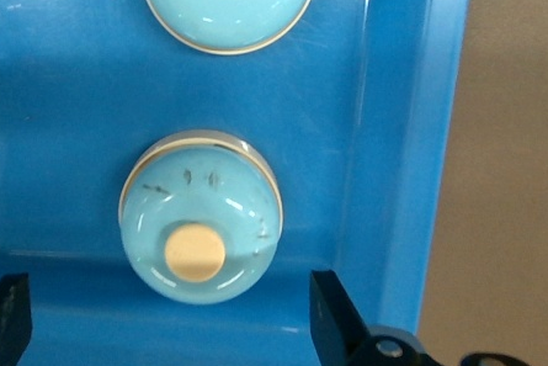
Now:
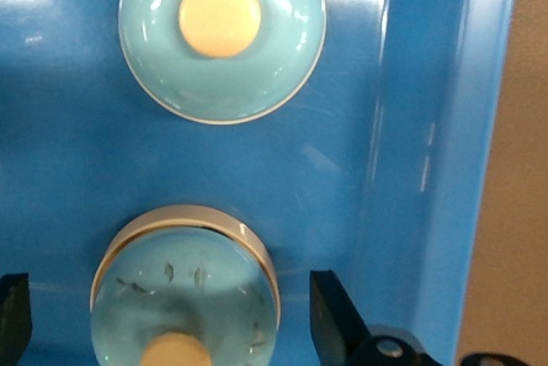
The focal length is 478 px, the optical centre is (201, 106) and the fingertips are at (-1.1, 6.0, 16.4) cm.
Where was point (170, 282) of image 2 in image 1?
[189, 184]
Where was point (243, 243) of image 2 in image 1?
[248, 157]
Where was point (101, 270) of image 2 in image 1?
[128, 184]
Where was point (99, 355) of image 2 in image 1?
[128, 251]
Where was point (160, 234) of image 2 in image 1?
[178, 151]
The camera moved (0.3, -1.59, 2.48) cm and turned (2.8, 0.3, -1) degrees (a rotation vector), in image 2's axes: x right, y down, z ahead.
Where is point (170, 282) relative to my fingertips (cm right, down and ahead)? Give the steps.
In image 1: (189, 184)
Lens distortion: small
Corrected for the turn = (189, 184) rotated by (-2.8, -0.3, 1) degrees = (185, 208)
Disparity in y = 208 - 282 = -74 px
Pixels from centre = 208 - 106 = 102 px
Depth = (focal length * move down - pixels from centre * move ahead) / disparity = (478 * (-1.59) - 102 * 2.48) / (-74) = (-760.02 - 252.96) / (-74) = -1012.98 / (-74) = 13.7 cm
Right of the camera = (x - centre x) * depth / focal length = (170 - 201) * 13.7 / 478 = -0.9 cm
Down from the camera = (y - centre y) * depth / focal length = (282 - 106) * 13.7 / 478 = 5.0 cm
From the fingertips = (right, down, depth) - fingertips = (-0.9, 5.0, 13.7) - (-1.1, 6.0, 16.4) = (0.2, -1.0, -2.7) cm
Would closing now pinch that exact spot? maybe
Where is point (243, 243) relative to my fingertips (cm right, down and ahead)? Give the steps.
In image 1: (248, 157)
Lens distortion: small
Corrected for the turn = (248, 157) rotated by (-2.8, -0.3, 1) degrees = (245, 182)
Disparity in y = 182 - 243 = -61 px
Pixels from centre = 182 - 106 = 76 px
Depth = (focal length * move down - pixels from centre * move ahead) / disparity = (478 * (-1.59) - 76 * 2.48) / (-61) = (-760.02 - 188.48) / (-61) = -948.5 / (-61) = 15.5 cm
Right of the camera = (x - centre x) * depth / focal length = (243 - 201) * 15.5 / 478 = 1.4 cm
Down from the camera = (y - centre y) * depth / focal length = (243 - 106) * 15.5 / 478 = 4.4 cm
From the fingertips = (right, down, depth) - fingertips = (1.4, 4.4, 15.5) - (-1.1, 6.0, 16.4) = (2.5, -1.6, -0.9) cm
Would closing now pinch that exact spot? maybe
